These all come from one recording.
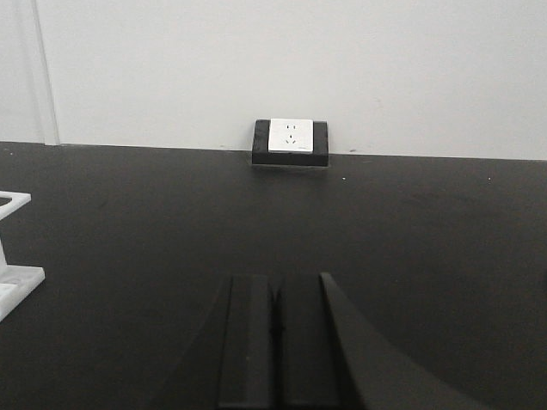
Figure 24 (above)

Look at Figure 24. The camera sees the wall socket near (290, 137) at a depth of 78.5cm.
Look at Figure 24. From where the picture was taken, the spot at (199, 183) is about 65.5cm away.
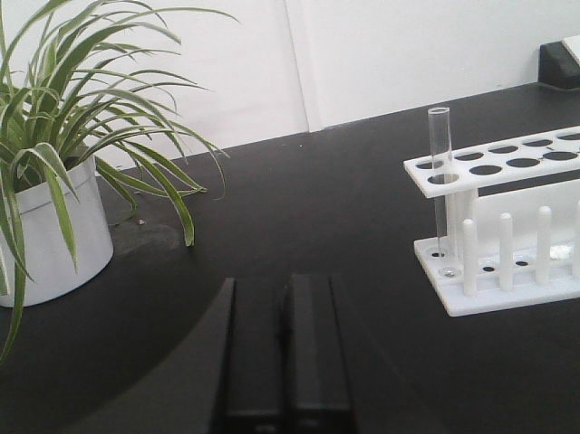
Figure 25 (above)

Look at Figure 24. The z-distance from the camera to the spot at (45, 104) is 86.9cm.
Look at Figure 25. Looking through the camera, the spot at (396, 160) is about 64.7cm away.
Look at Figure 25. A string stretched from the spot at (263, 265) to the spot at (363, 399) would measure 39.2cm.
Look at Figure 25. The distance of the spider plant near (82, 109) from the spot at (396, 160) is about 41.7cm.
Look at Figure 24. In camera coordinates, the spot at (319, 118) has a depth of 85.7cm.
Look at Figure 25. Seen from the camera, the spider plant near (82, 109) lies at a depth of 50.6cm.
